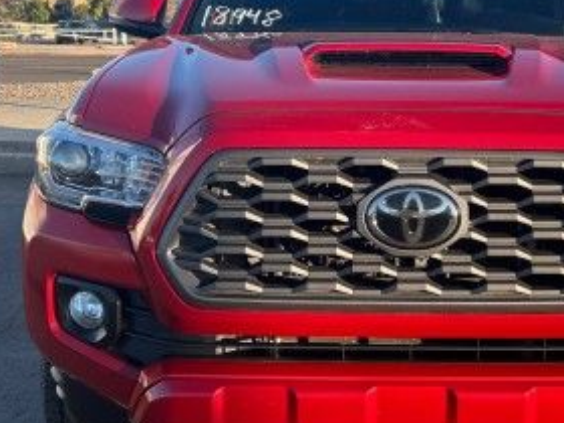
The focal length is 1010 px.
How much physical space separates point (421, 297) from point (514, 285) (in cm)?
22

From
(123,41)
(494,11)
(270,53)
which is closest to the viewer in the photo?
(270,53)

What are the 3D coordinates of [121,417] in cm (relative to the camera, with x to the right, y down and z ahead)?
(-39, 51, 259)

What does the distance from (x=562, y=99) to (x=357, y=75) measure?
550 millimetres

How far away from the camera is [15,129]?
11748mm

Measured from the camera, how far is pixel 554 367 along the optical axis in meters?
2.36

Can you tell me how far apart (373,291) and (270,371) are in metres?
0.30

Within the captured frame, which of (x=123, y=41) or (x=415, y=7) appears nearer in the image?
(x=415, y=7)

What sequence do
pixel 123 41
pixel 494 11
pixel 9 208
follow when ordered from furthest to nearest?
pixel 123 41 > pixel 9 208 > pixel 494 11

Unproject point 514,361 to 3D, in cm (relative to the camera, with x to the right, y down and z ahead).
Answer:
(55, 36, 240)

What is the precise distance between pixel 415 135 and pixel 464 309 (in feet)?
1.37

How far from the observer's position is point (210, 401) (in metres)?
2.39

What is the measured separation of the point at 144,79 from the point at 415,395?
119 centimetres

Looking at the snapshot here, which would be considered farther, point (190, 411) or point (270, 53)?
point (270, 53)

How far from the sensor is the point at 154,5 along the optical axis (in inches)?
174

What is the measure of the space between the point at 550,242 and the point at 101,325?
3.66ft

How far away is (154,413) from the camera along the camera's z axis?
2.45 meters

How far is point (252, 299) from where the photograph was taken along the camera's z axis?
2.38m

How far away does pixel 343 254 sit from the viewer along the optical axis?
93.4 inches

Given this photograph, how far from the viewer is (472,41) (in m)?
3.15

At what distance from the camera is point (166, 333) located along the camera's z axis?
8.20 ft

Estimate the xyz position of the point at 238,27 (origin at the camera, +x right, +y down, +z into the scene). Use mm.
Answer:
(-160, -690, 3817)

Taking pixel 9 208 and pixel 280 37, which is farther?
pixel 9 208
